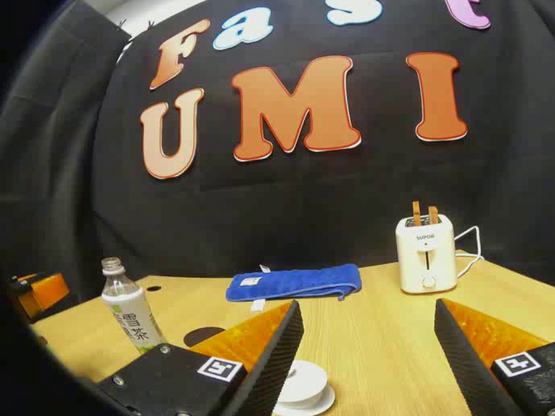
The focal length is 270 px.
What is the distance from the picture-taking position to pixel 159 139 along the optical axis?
2.757 ft

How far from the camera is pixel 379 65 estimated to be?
2.122ft

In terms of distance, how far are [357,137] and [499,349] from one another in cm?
72.7

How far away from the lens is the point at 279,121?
734 mm

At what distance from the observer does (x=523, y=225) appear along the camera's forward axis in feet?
1.687

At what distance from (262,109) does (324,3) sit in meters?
0.552

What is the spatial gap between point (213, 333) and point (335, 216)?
0.502 metres

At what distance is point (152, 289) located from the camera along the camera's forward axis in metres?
0.762

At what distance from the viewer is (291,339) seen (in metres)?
0.119

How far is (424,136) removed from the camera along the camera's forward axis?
2.099ft

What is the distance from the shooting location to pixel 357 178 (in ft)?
2.361

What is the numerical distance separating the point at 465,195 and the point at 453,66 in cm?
50.5

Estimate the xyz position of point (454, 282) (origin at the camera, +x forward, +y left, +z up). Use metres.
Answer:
(0.428, -0.355, -0.189)

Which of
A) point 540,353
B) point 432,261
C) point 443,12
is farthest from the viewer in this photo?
point 443,12

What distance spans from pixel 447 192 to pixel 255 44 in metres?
0.857

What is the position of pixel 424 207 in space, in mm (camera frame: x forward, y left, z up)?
(687, -440, -2)

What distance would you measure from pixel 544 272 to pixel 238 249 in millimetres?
991

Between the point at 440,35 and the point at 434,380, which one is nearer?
the point at 434,380

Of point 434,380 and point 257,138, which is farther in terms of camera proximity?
point 257,138

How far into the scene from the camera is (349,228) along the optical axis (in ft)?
2.442

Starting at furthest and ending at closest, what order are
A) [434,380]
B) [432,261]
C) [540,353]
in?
1. [432,261]
2. [434,380]
3. [540,353]

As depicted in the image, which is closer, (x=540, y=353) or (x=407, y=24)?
(x=540, y=353)

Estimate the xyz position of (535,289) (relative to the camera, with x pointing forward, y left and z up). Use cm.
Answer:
(27.4, -45.1, -19.4)
